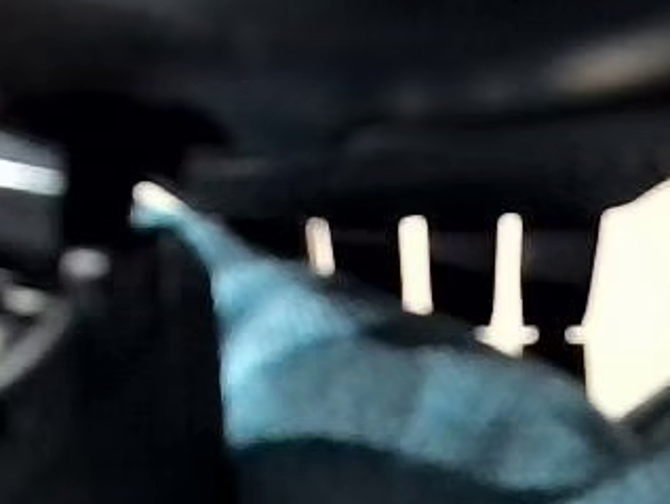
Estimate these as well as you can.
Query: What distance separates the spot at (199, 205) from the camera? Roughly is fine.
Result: 3 inches
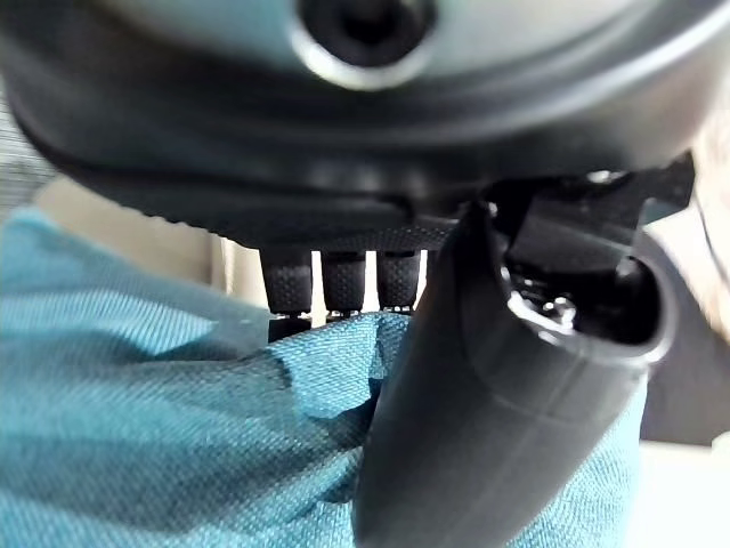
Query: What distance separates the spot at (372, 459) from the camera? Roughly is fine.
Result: 4 inches
